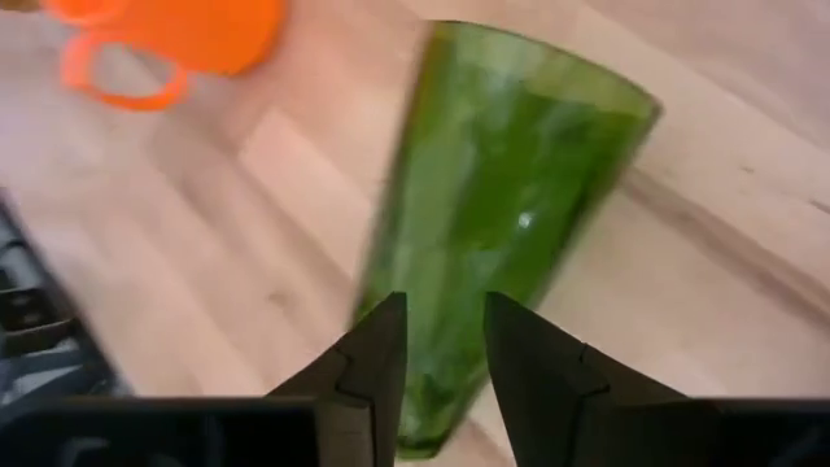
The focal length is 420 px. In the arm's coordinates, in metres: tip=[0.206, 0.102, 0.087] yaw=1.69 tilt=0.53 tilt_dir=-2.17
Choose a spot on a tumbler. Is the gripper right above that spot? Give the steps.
Tumbler: pixel (499, 195)
Where the gripper would land: (488, 288)
Offset right in the image ≈ 0.004 m
Offset up in the image ≈ 0.032 m
Image right, in the arm's axes = (cos(yaw), sin(yaw)) = (cos(1.69), sin(1.69)) = (-0.119, 0.993)
Image up, in the arm's axes = (-sin(yaw), cos(yaw)) = (-0.993, -0.119)
Move = offset right * image right + offset up * image up = 0.004 * (-0.119, 0.993) + 0.032 * (-0.993, -0.119) = (-0.032, 0.000) m
Goal = tip + move = (0.206, 0.102) + (-0.032, 0.000) = (0.174, 0.102) m
Length of the move = sqrt((-0.032)^2 + 0.000^2) = 0.032 m
Lined up (within 0.02 m)? 0.032 >= 0.02, so no
